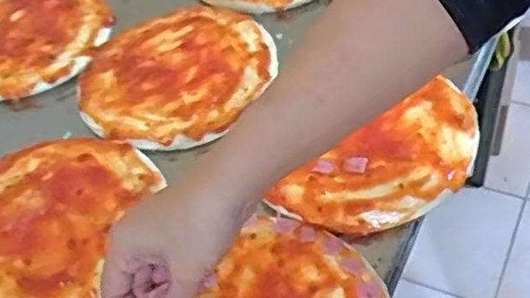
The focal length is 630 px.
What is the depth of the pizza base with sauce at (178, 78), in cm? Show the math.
Edges: (81, 116), (276, 48)
Physical span ≈ 21.3 cm
Span in the image = sqrt((276 - 81)^2 + (116 - 48)^2) = 207 px
Depth = focal length * physical span / span in the image = 630 * 21.3 / 207 = 64.8 cm
